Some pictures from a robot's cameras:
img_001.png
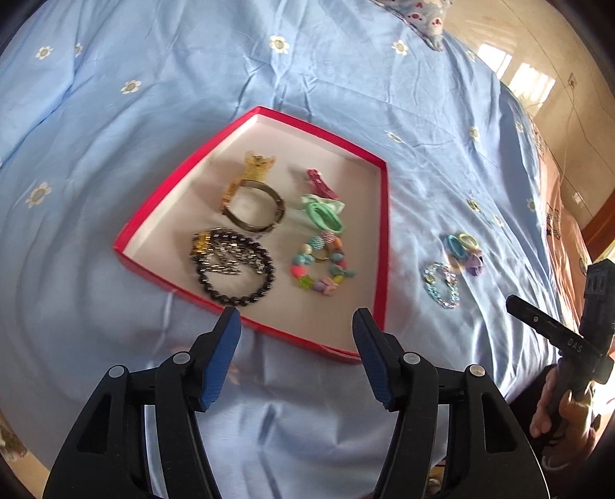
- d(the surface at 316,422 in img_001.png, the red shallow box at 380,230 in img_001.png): 0.201 m
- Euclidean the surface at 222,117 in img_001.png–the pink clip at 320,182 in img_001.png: 0.223 m
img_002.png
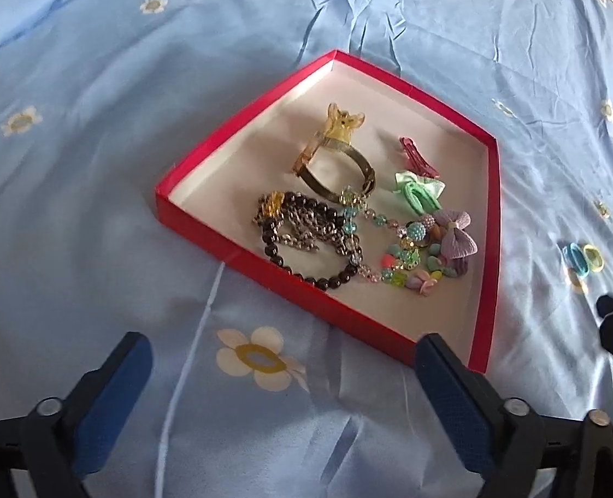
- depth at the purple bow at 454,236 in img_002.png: 0.220 m
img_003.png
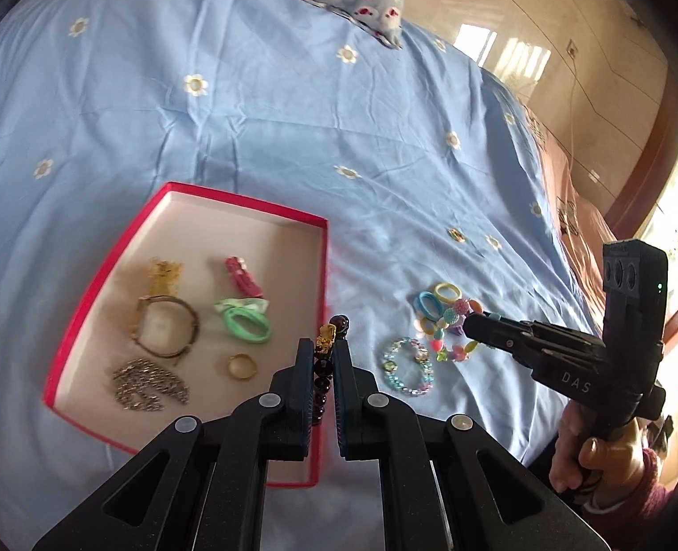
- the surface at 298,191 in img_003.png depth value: 0.376 m
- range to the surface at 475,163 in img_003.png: 0.624 m
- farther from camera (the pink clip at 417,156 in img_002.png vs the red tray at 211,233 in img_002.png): The pink clip
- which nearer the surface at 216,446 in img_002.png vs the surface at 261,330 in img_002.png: The surface at 216,446 in img_002.png
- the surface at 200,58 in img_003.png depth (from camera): 0.322 m
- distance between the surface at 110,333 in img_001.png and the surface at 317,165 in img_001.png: 0.294 m
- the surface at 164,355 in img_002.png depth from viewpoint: 0.129 m
